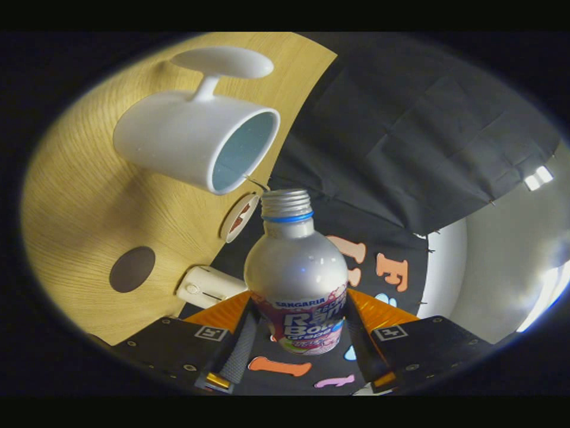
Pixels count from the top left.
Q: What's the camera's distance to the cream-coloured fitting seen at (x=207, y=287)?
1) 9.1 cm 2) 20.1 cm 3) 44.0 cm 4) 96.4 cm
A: 3
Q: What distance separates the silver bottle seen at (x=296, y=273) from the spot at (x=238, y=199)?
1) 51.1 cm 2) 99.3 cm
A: 1
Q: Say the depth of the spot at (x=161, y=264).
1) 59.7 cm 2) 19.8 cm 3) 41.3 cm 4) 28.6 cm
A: 4
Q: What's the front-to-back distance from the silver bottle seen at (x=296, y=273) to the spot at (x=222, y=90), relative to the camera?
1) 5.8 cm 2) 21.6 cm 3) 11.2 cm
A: 1
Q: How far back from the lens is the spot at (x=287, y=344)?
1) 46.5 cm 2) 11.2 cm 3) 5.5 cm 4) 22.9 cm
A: 2
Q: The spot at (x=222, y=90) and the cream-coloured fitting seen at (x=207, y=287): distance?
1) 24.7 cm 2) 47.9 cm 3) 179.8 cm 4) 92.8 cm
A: 2
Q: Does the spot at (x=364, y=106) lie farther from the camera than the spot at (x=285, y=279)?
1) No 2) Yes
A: 2
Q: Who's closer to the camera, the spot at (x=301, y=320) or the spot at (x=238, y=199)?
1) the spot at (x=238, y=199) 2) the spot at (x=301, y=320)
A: 2
